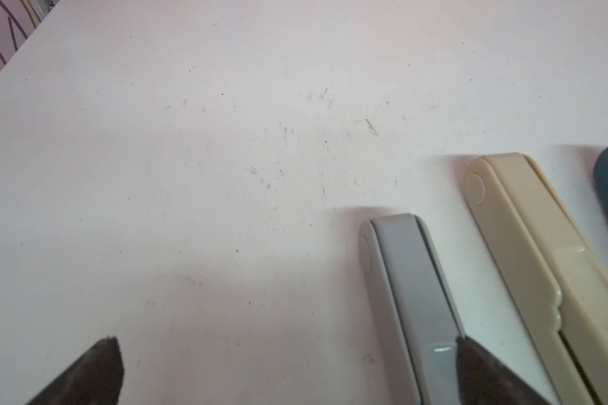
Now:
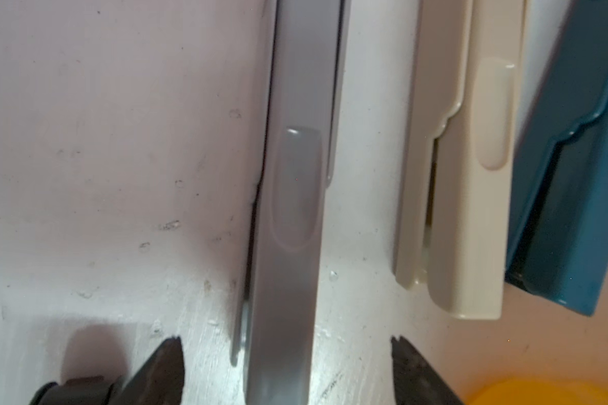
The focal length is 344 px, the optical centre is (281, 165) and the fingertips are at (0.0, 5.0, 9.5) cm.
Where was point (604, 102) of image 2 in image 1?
out of view
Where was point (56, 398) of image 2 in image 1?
out of view
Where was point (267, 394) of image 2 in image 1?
out of view
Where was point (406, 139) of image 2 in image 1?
[531, 341]
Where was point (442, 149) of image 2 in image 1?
[571, 339]
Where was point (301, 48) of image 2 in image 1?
[413, 283]
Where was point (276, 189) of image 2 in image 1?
out of view
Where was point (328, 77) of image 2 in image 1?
[440, 300]
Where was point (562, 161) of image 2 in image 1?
out of view
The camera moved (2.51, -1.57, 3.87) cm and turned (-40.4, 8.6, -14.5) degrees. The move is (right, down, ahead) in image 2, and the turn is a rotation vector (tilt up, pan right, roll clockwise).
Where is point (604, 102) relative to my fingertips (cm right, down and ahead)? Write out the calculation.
Same point in image 1: out of view, so can't triangulate
Estimated depth: about 12.7 cm
Right of the camera = (x - centre x) * depth / focal length = (604 - 281) * 12.7 / 344 = 11.9 cm
Down from the camera = (y - centre y) * depth / focal length = (102 - 165) * 12.7 / 344 = -2.3 cm
From the fingertips = (right, down, depth) - fingertips = (11.9, -2.3, 12.7) - (0.0, 5.0, 9.5) = (11.9, -7.3, 3.2) cm
Would closing now pinch that exact spot? no
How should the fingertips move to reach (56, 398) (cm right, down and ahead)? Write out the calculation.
Same point in image 1: out of view, so can't triangulate
Estimated depth: about 11.0 cm
Right of the camera: about -7.2 cm
Down from the camera: about 7.0 cm
From the fingertips = (right, down, depth) - fingertips = (-7.2, 7.0, 11.0) - (0.0, 5.0, 9.5) = (-7.2, 2.0, 1.5) cm
Would closing now pinch that exact spot? no
